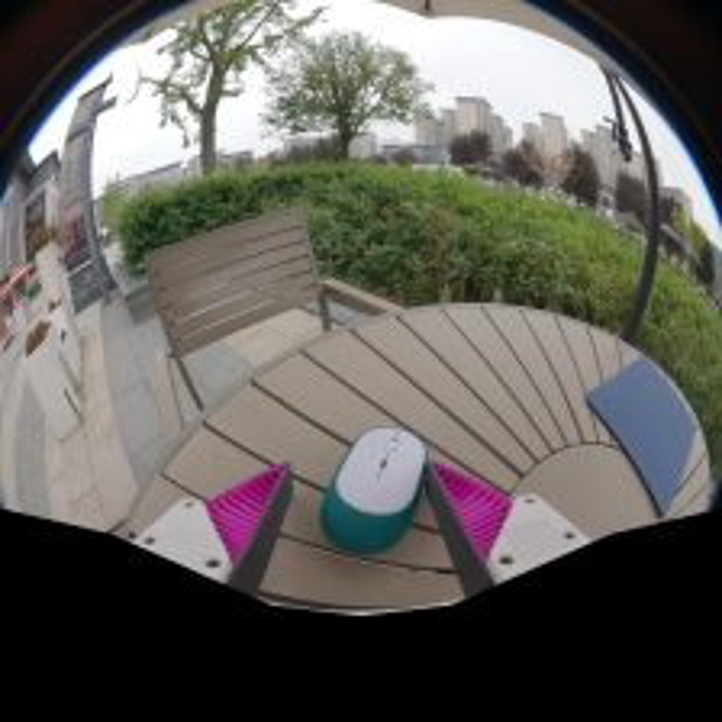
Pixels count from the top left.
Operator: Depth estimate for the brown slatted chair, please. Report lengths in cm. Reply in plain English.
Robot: The camera is 62.2 centimeters from the brown slatted chair.
